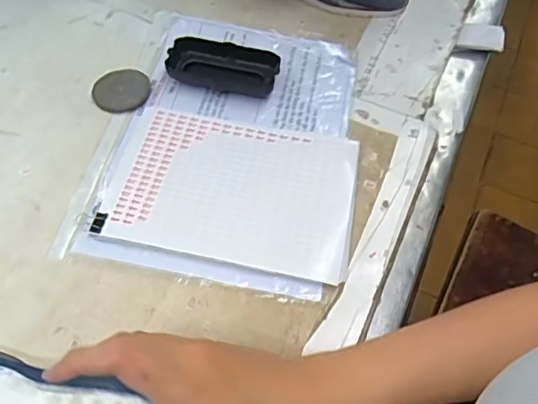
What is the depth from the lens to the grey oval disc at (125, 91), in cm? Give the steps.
Opposite edges: (91, 91), (151, 91)
Actual span across the line of sight ≈ 6.0 cm
Span in the image = 151 − 91 = 60 px
Focal length ≈ 530 px
Distance from the camera = focal length × actual span / span in the image = 530 × 6.0 / 60 = 53.0 cm
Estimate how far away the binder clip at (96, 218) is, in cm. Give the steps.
Opposite edges: (98, 207), (88, 232)
Actual span across the line of sight ≈ 2.3 cm
Span in the image = √((98 − 88)² + (232 − 207)²) = 27 px
Distance from the camera = focal length × actual span / span in the image = 530 × 2.3 / 27 = 45.1 cm
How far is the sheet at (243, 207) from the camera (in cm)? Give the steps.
Opposite edges: (113, 173), (352, 220)
Actual span across the line of sight ≈ 21.9 cm
Span in the image = √((352 − 113)² + (220 − 173)²) = 244 px
Distance from the camera = focal length × actual span / span in the image = 530 × 21.9 / 244 = 47.6 cm
